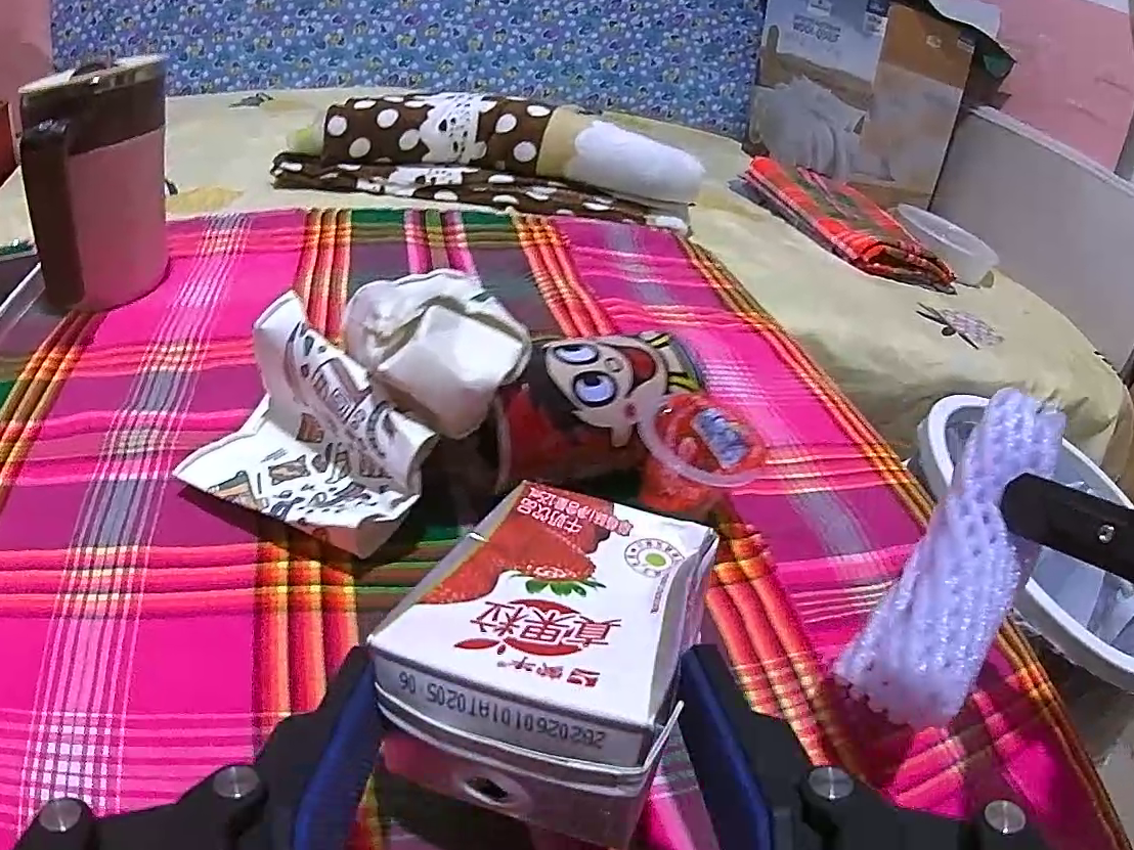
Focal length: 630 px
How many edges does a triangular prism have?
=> Nine edges.
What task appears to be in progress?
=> The gripper appears to be picking up a drink carton, possibly to clear litter from the plaid cloth.
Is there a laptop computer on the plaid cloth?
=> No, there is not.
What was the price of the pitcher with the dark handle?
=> The price of the pitcher cannot be determined from the photo.
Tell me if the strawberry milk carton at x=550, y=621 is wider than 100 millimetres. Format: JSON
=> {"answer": false}
